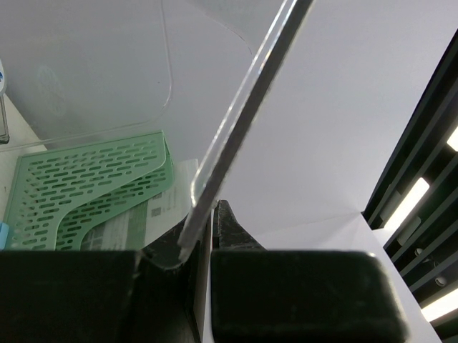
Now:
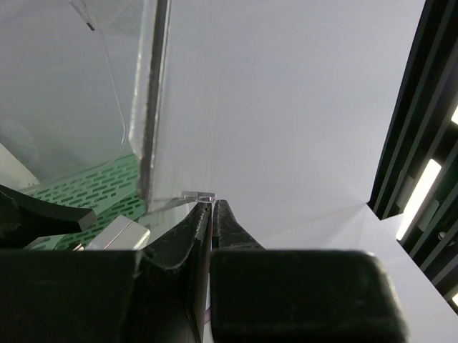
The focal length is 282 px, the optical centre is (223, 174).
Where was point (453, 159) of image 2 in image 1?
[442, 181]
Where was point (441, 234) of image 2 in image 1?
[418, 250]
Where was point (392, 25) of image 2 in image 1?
[424, 41]
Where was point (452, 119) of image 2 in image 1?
[448, 142]
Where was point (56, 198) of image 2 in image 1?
[67, 168]
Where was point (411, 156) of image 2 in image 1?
[402, 172]
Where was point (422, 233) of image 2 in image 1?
[400, 247]
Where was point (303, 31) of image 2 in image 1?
[338, 33]
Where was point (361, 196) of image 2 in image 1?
[357, 204]
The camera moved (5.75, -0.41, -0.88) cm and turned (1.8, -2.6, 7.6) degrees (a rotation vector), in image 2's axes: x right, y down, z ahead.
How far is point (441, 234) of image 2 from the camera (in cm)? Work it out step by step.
Same point in image 1: (418, 250)
Lens distortion: small
Without the rotation = (418, 250) rotated by (-1.8, 2.6, -7.6) degrees = (449, 234)
Disparity in x = 449 - 441 = 8 px, too small to triangulate
Depth ≈ 249.2 cm
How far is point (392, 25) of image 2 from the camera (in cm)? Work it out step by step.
Same point in image 1: (424, 41)
Lens distortion: small
Without the rotation = (424, 41) rotated by (-1.8, 2.6, -7.6) degrees = (421, 21)
Disparity in x = 421 - 392 = 29 px
Pixels from centre = 421 - 223 = 198 px
Depth = (focal length × move right - pixels from centre × move ahead) / disparity = (282 × 5.75 - 198 × (-0.88)) / 29 = (1621.5 - (-174.24)) / 29 = 1795.74 / 29 = 61.9 cm
